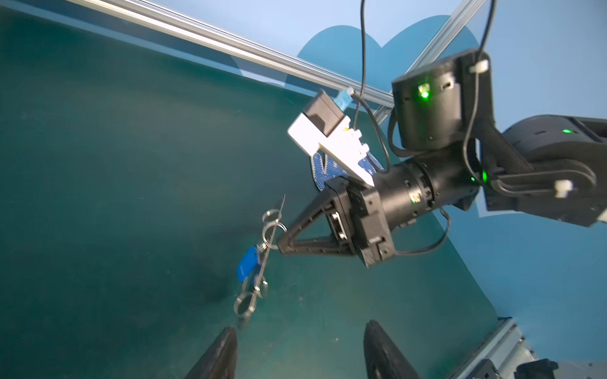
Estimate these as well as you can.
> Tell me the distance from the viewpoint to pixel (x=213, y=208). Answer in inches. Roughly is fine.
13 in
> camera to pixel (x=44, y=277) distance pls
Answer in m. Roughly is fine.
0.20 m
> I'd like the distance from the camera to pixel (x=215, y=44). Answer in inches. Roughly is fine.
18 in
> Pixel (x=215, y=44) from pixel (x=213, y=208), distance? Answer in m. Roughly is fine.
0.32 m
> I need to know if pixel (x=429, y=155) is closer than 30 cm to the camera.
yes
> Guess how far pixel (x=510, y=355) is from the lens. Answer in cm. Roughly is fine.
48 cm
